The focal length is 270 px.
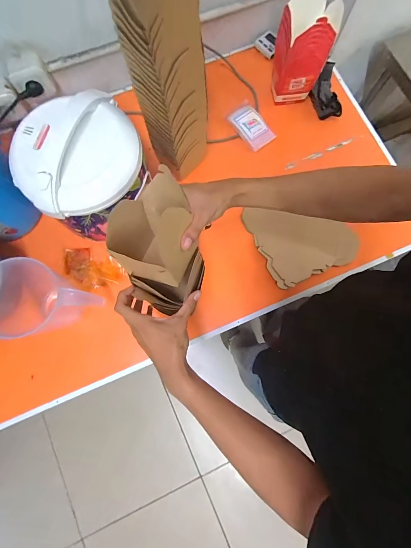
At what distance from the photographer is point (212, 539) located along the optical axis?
1453 millimetres

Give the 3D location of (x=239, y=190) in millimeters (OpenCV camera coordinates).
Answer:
(55, -135, 441)

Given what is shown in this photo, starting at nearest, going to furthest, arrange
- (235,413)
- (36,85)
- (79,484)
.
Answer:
(235,413) → (36,85) → (79,484)

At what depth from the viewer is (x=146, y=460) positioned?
4.670 ft

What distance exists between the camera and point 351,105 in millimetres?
794

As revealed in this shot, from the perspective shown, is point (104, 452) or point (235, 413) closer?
point (235, 413)

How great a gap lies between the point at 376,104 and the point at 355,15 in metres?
0.859

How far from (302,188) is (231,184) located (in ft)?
0.366

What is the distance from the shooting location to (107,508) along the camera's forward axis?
1.265m

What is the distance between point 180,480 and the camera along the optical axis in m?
1.407

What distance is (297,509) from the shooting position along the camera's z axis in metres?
0.324

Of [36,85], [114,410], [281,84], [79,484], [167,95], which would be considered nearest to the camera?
[167,95]

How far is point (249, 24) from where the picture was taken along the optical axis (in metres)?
0.792

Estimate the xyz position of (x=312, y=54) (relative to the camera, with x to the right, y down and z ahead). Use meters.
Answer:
(0.264, -0.538, 0.668)

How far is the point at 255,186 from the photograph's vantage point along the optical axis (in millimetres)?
441

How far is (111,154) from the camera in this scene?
0.512 meters

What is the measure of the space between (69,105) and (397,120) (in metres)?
1.802

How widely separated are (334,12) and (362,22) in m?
0.377

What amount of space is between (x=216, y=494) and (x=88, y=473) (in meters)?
0.624

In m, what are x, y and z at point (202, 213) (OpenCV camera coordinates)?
(-0.005, -0.094, 0.424)

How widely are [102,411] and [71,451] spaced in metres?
0.212

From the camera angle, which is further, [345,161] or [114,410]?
[114,410]

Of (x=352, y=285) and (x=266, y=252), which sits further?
(x=266, y=252)
